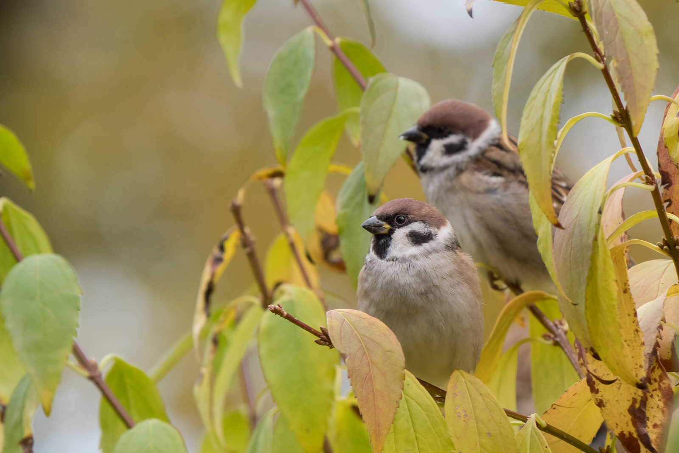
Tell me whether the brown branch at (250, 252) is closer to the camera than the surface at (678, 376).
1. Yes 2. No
2.
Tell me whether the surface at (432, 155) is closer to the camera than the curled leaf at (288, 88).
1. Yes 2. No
2.
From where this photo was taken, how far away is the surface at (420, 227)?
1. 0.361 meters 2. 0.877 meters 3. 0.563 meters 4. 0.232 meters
1.
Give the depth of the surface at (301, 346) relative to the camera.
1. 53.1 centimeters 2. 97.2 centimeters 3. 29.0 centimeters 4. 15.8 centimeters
3.
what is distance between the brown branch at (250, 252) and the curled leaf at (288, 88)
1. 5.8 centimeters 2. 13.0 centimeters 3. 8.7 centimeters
1.
